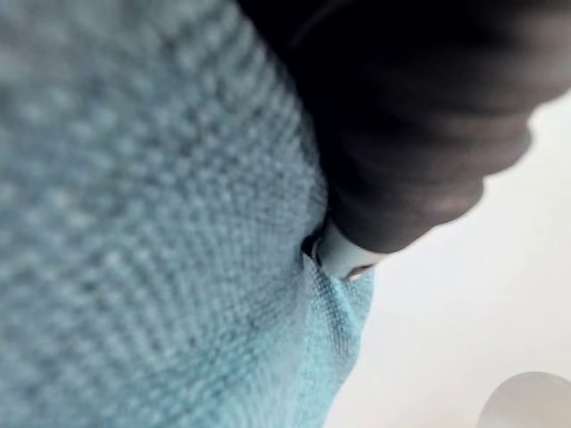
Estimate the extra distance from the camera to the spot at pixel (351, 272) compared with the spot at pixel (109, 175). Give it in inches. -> 1.9
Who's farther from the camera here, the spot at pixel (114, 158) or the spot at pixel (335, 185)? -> spot at pixel (335, 185)
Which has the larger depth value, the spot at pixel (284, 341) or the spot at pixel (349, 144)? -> spot at pixel (284, 341)
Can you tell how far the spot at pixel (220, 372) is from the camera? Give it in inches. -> 2.4
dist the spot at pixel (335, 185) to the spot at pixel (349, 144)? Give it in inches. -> 0.6
